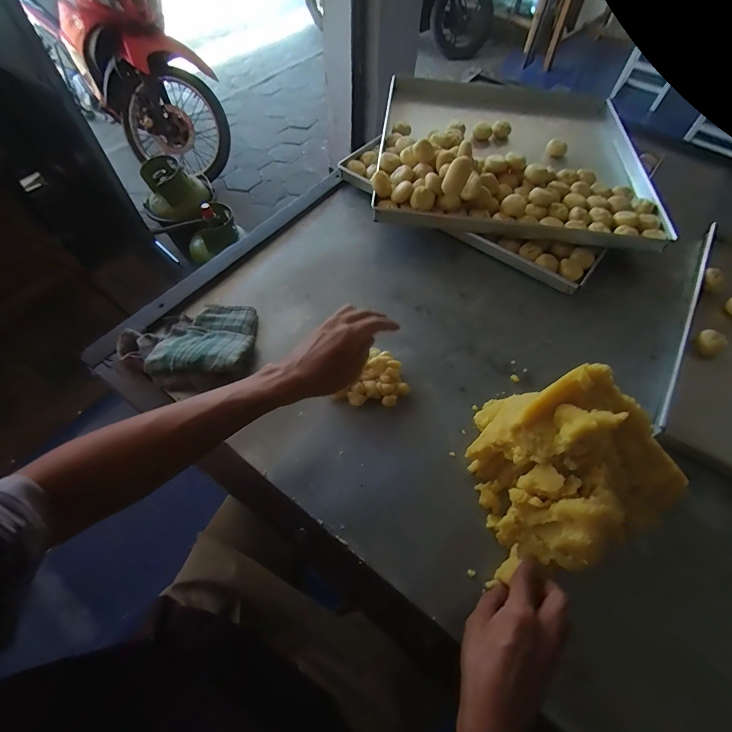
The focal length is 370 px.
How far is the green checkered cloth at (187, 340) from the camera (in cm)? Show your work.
Edges: (118, 340), (256, 338)
True span ≈ 20.1 cm
Apparent span = √((256 − 118)² + (340 − 338)²) = 138 px
Depth = focal length × true span / apparent span = 370 × 20.1 / 138 = 53.9 cm
